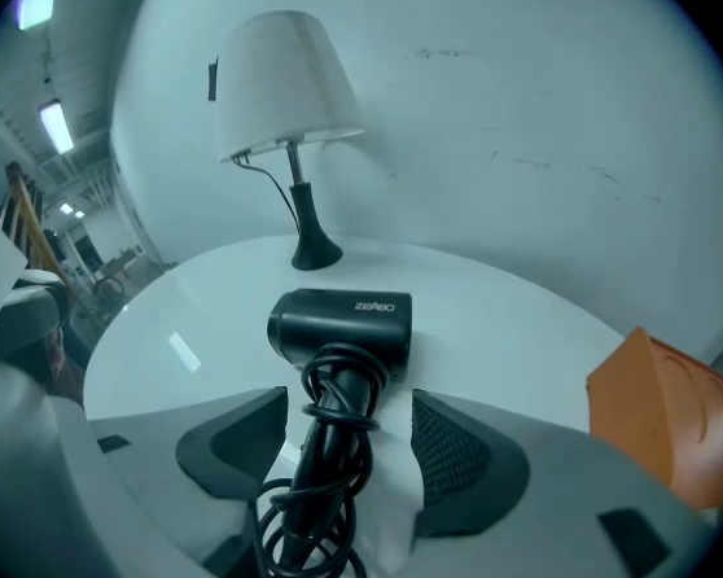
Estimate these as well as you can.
Could you figure out which of the black hair dryer at x=344, y=332 and the point at x=233, y=220 is farther away?
[a] the point at x=233, y=220
[b] the black hair dryer at x=344, y=332
[a]

What is the depth value of the point at x=323, y=266?
[a] 73.7cm
[b] 34.0cm
[b]

What depth does the camera see the point at x=456, y=206 at?
[a] 29.9cm
[b] 16.6cm
[c] 5.1cm
[d] 9.2cm
[a]

